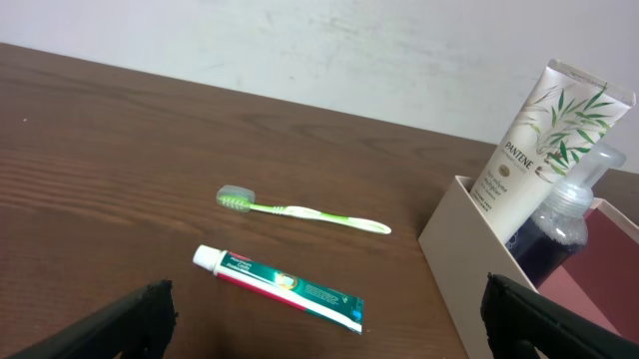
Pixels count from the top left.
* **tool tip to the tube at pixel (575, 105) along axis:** 15.0cm
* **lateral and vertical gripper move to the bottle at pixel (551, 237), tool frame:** 18.2cm right / 8.1cm down
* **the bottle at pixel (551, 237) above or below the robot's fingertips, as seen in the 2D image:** Above
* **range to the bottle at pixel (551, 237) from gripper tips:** 24.3cm
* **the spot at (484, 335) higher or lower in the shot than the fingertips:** Lower
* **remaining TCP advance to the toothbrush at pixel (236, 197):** 22.0cm
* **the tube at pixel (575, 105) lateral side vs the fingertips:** Right
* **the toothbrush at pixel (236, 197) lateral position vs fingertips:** 8.9cm left
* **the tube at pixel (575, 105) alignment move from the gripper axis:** 17.4cm right / 2.2cm up
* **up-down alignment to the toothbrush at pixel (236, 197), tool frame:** 9.1cm down
